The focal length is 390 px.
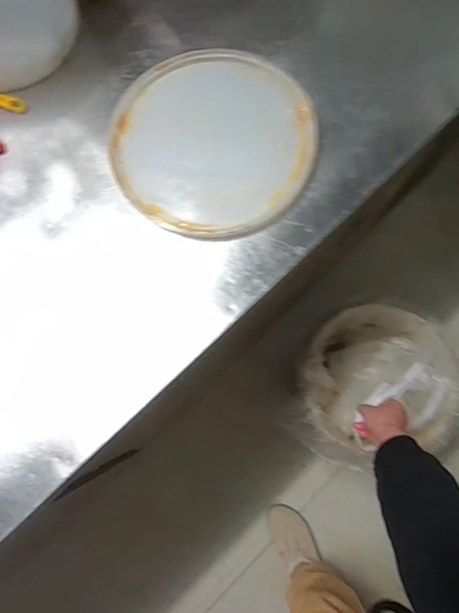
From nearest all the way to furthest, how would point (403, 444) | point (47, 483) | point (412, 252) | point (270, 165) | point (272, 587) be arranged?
point (47, 483) → point (270, 165) → point (403, 444) → point (272, 587) → point (412, 252)

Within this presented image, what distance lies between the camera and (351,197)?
411mm

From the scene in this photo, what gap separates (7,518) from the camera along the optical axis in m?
0.363

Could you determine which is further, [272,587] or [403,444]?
[272,587]

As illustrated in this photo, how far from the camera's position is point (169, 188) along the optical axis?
0.414 meters

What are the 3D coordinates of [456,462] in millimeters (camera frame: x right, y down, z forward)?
(941, 644, 1647)

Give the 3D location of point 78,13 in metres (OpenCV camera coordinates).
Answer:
(-0.177, -0.341, 0.455)

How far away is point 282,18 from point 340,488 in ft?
3.378

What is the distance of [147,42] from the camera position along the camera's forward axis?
18.15 inches

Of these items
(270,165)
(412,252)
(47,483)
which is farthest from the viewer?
(412,252)

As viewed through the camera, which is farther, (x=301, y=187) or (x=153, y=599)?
(x=153, y=599)

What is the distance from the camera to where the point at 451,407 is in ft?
2.523

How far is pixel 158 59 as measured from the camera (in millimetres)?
458

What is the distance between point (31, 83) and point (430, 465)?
0.665 meters

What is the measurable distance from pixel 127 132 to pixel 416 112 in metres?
0.319

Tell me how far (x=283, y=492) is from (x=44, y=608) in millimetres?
682

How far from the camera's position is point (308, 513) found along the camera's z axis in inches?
42.40

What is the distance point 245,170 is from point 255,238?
75mm

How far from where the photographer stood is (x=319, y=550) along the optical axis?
1044mm

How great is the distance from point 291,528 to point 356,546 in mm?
163

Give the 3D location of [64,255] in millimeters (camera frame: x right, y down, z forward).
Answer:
(-173, -54, 413)

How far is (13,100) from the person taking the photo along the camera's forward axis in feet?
1.450

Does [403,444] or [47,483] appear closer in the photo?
[47,483]
